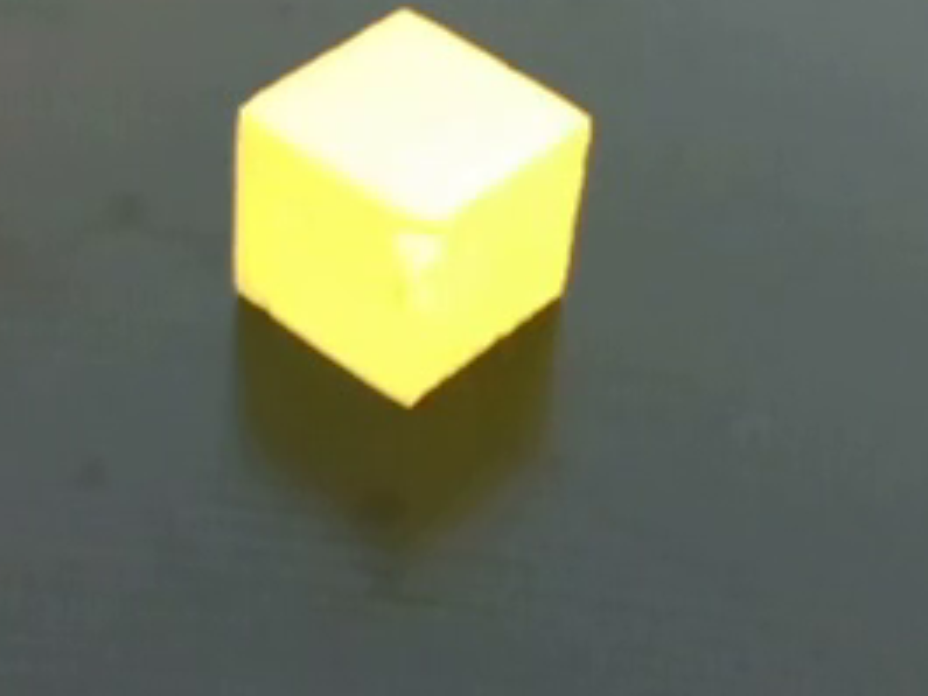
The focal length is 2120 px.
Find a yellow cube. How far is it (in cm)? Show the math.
Pixel: (411, 180)
Edge pixels: (309, 339), (495, 60)
Apparent size = sqrt((495 - 309)**2 + (339 - 60)**2) = 335 px
Actual size ~ 4.9 cm
Distance = focal length * actual size / apparent size = 2120 * 4.9 / 335 = 31.0 cm
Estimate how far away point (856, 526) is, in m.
0.300
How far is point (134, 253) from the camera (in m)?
0.328
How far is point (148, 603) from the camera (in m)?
0.277
